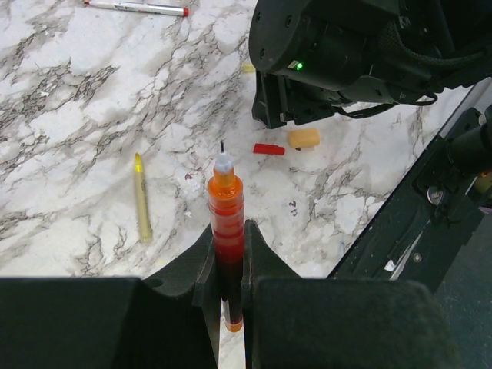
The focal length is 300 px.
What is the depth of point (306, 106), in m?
0.294
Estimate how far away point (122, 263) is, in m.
0.326
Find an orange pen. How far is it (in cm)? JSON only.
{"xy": [226, 200], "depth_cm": 7.8}
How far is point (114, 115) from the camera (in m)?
0.367
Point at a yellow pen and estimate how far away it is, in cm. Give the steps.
Pixel: (141, 192)
Opposite edges: (135, 154), (147, 242)
Size in the image = sqrt((147 - 135)**2 + (242 - 154)**2) = 89 px
True size ~ 10.3 cm
Depth = focal length * true size / size in the image = 300 * 10.3 / 89 = 34.7 cm
